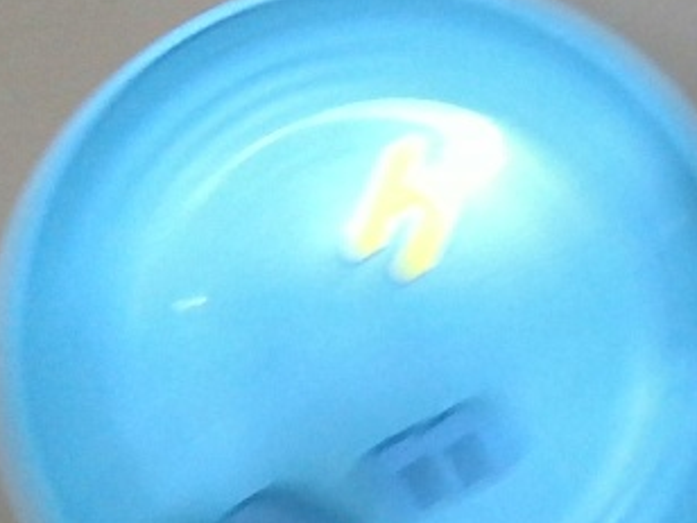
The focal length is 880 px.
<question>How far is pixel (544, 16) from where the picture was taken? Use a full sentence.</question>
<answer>The depth of pixel (544, 16) is 0.222 m.</answer>
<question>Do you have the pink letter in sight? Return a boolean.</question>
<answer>False</answer>
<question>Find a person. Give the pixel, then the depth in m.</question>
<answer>I can't find the person in this picture.</answer>
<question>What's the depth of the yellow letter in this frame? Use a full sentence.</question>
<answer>The distance between the lens and the yellow letter is 0.245 m.</answer>
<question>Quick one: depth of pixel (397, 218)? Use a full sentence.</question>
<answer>From where the picture was taken, pixel (397, 218) is about 0.245 m away.</answer>
